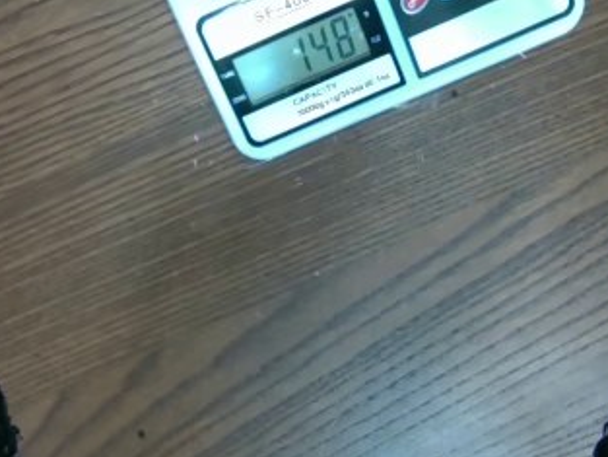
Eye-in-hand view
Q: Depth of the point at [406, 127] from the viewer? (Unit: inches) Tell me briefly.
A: I'd say 10.7 inches.
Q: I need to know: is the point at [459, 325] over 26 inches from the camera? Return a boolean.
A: false
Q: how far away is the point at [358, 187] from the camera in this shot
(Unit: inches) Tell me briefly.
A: The point at [358, 187] sits about 11.0 inches away.
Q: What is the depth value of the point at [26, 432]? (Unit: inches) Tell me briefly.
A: Estimated at 12.2 inches.
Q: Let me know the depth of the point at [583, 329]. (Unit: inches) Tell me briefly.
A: It's about 11.5 inches away.
